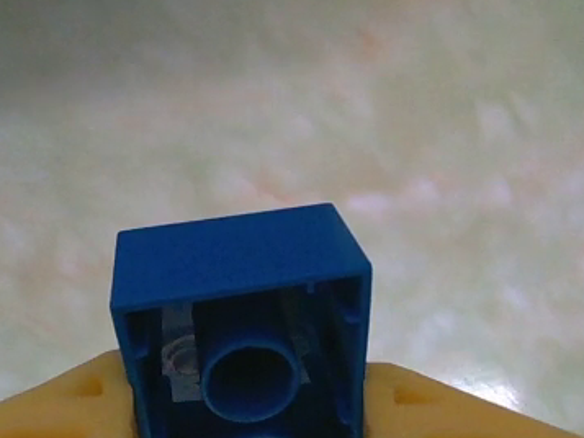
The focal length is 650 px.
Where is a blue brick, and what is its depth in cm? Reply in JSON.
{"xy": [239, 311], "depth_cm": 8.3}
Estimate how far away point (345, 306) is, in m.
0.078
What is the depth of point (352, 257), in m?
0.078
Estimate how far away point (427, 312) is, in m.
0.237
